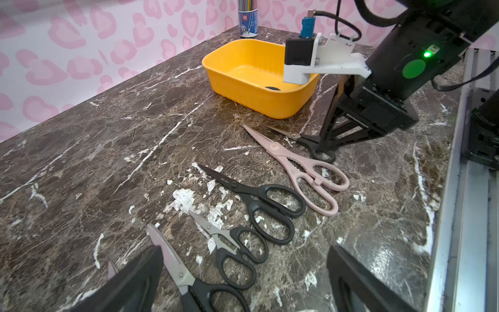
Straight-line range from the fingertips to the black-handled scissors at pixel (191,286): 13.4 centimetres.
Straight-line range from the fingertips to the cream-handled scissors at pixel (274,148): 21.2 centimetres.
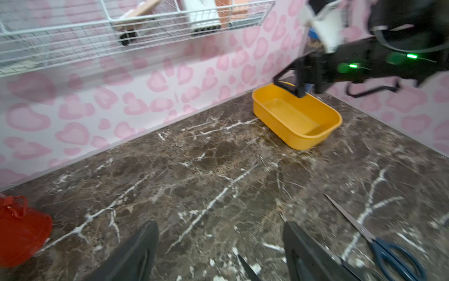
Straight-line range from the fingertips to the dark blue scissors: 37.7 centimetres.
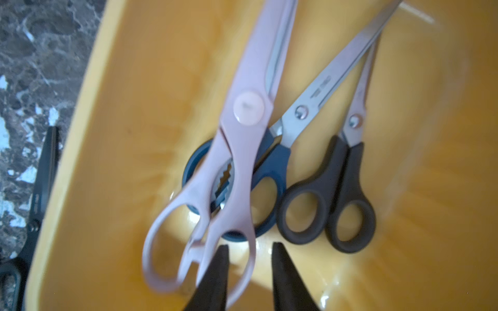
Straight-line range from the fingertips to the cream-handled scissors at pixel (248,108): 7.5 centimetres.
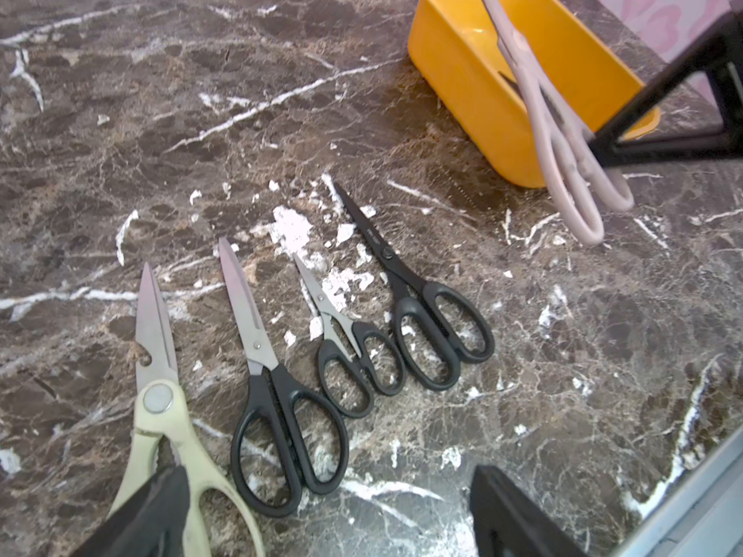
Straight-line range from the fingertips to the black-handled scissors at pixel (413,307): 17.6 centimetres.
